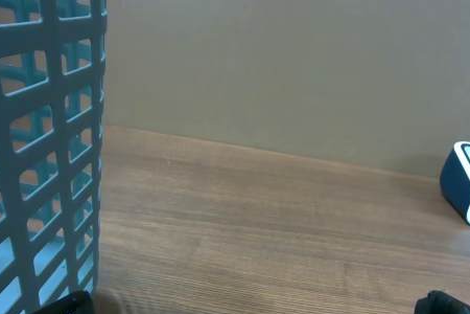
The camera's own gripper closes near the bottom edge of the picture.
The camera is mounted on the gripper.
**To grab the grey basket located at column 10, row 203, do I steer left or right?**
left

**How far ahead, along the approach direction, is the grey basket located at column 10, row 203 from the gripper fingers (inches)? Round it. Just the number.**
2

